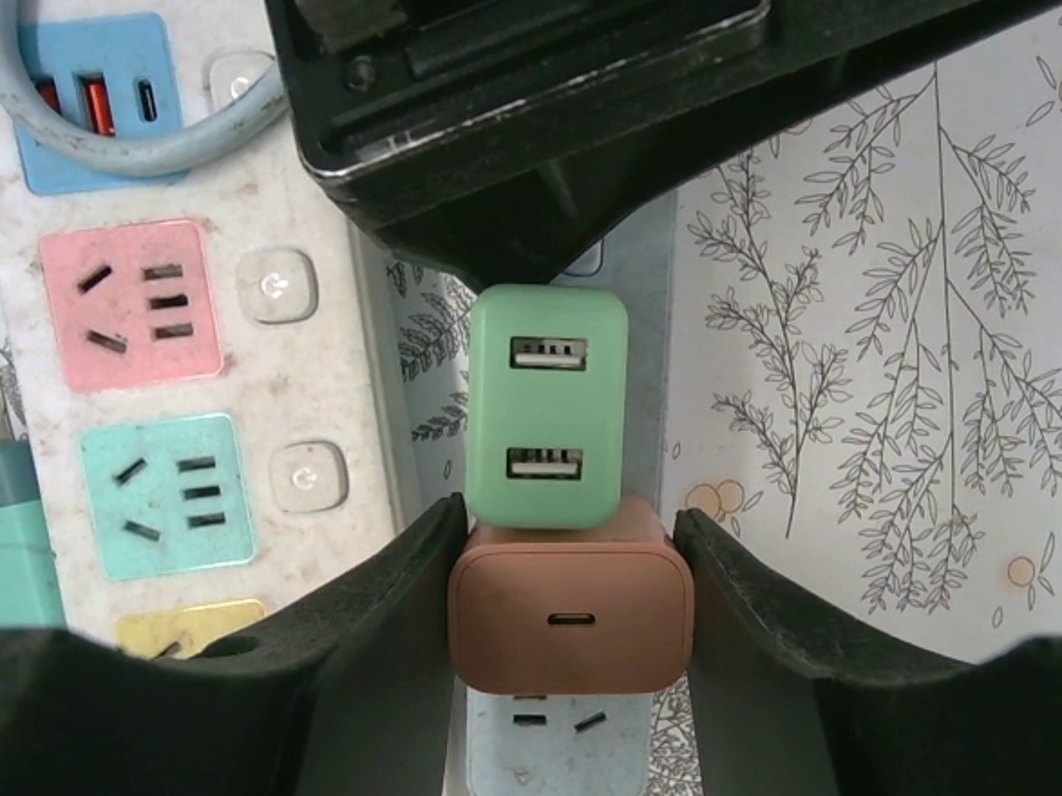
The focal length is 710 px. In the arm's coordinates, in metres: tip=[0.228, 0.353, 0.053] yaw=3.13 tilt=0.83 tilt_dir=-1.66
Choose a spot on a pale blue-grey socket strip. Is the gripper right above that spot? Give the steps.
Pale blue-grey socket strip: at (552, 758)
Spot straight below the gripper: (574, 520)
Error right in the image ≈ -0.004 m
Error up in the image ≈ -0.059 m
Image right, in the arm's axes = (cos(yaw), sin(yaw)) = (cos(3.13), sin(3.13)) = (-1.000, 0.012)
Image up, in the arm's axes = (-sin(yaw), cos(yaw)) = (-0.012, -1.000)
Move = error right * image right + error up * image up = -0.004 * (-1.000, 0.012) + (-0.059) * (-0.012, -1.000) = (0.005, 0.059) m
Goal = tip + move = (0.228, 0.353) + (0.005, 0.059) = (0.233, 0.412) m
Distance to move = sqrt(0.005^2 + 0.059^2) = 0.059 m
Lined up (within 0.02 m)? 0.059 >= 0.02, so no
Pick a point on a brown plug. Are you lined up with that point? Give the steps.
Brown plug: at (570, 614)
Spot straight below the gripper: (574, 520)
Error right in the image ≈ -0.002 m
Error up in the image ≈ -0.011 m
Image right, in the arm's axes = (cos(yaw), sin(yaw)) = (cos(3.13), sin(3.13)) = (-1.000, 0.012)
Image up, in the arm's axes = (-sin(yaw), cos(yaw)) = (-0.012, -1.000)
Move = error right * image right + error up * image up = -0.002 * (-1.000, 0.012) + (-0.011) * (-0.012, -1.000) = (0.002, 0.011) m
Goal = tip + move = (0.228, 0.353) + (0.002, 0.011) = (0.230, 0.364) m
Distance to move = sqrt(0.002^2 + 0.011^2) = 0.011 m
Lined up (within 0.02 m)? 0.011 < 0.02, so yes
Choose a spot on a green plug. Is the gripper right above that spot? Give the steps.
Green plug: at (547, 406)
Spot straight below the gripper: (574, 520)
Error right in the image ≈ -0.006 m
Error up in the image ≈ 0.024 m
Image right, in the arm's axes = (cos(yaw), sin(yaw)) = (cos(3.13), sin(3.13)) = (-1.000, 0.012)
Image up, in the arm's axes = (-sin(yaw), cos(yaw)) = (-0.012, -1.000)
Move = error right * image right + error up * image up = -0.006 * (-1.000, 0.012) + 0.024 * (-0.012, -1.000) = (0.006, -0.024) m
Goal = tip + move = (0.228, 0.353) + (0.006, -0.024) = (0.234, 0.329) m
Distance to move = sqrt(0.006^2 + (-0.024)^2) = 0.025 m
Lined up (within 0.02 m)? 0.025 >= 0.02, so no
